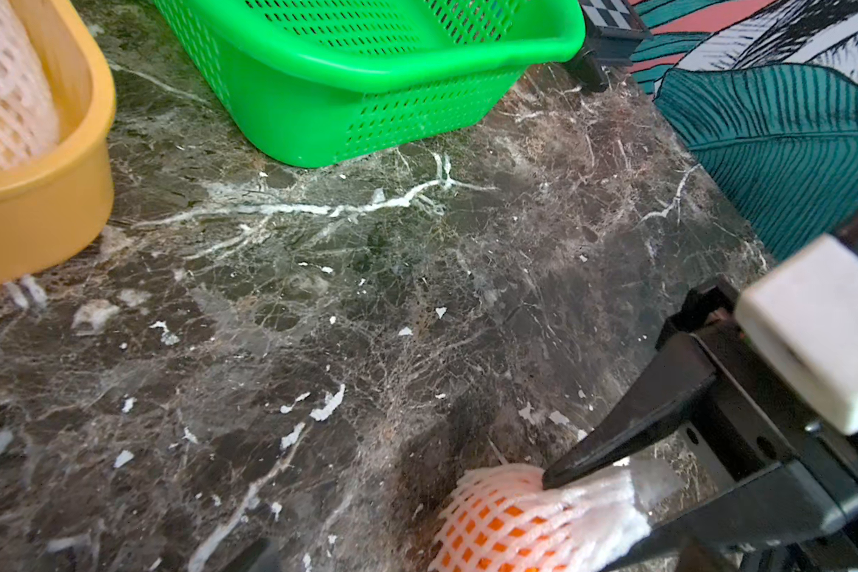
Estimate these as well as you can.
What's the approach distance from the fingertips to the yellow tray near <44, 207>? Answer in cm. 7.9cm
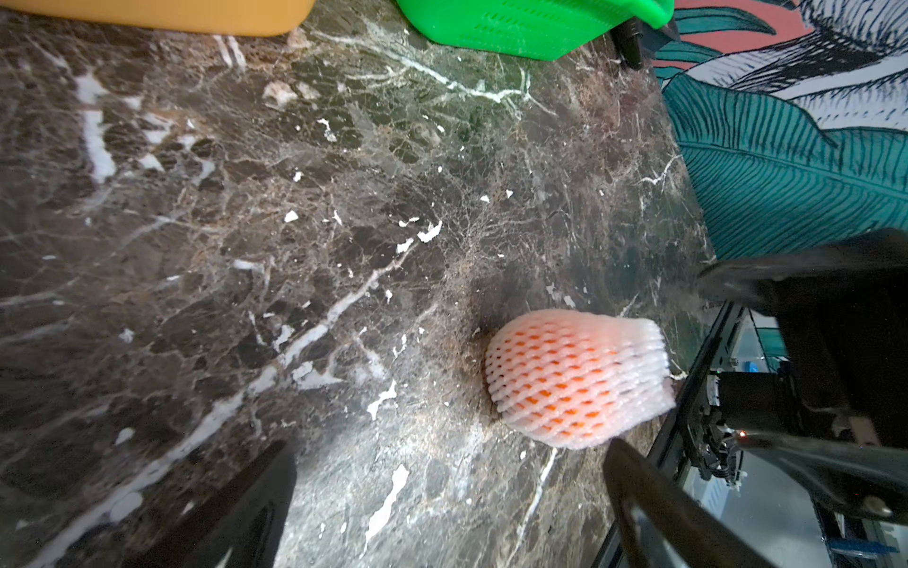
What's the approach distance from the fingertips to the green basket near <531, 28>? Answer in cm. 22.1cm
